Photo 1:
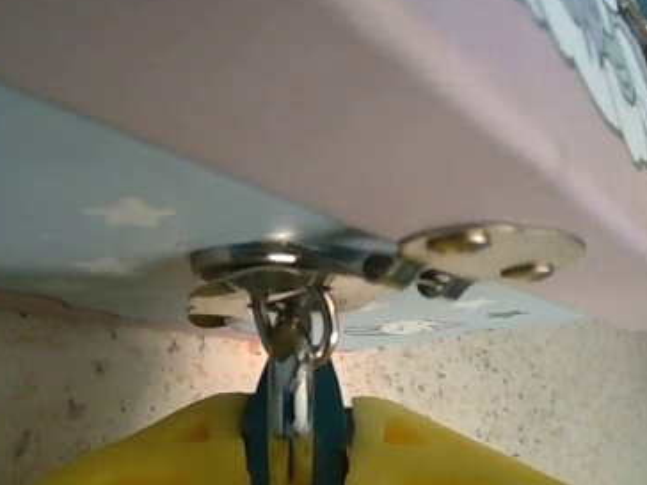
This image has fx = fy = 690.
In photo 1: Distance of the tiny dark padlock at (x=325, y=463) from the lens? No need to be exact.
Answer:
8 cm
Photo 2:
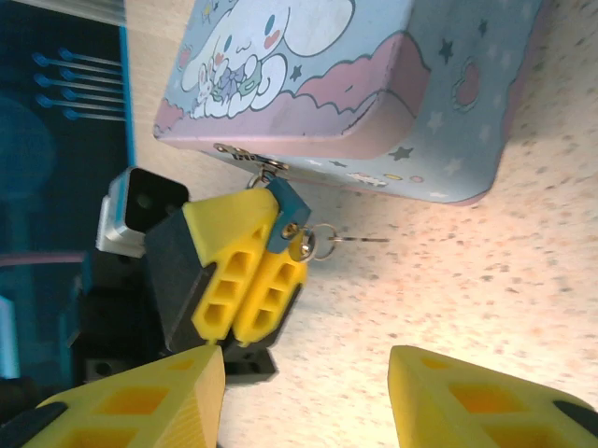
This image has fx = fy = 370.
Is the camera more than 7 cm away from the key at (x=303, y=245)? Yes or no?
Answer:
yes
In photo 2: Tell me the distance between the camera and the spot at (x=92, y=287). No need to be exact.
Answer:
16 cm
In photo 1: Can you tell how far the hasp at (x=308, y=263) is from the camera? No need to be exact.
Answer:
7 cm
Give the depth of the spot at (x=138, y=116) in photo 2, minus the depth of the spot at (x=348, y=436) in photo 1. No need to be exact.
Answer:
56 cm
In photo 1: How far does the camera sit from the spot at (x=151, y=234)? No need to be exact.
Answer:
6 cm
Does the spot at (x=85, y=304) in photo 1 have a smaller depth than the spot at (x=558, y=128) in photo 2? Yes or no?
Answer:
yes
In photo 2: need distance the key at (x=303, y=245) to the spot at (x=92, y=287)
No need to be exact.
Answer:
9 cm
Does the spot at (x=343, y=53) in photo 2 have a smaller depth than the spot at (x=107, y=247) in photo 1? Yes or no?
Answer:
no
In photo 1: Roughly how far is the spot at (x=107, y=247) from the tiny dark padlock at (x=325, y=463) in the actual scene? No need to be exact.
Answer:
3 cm
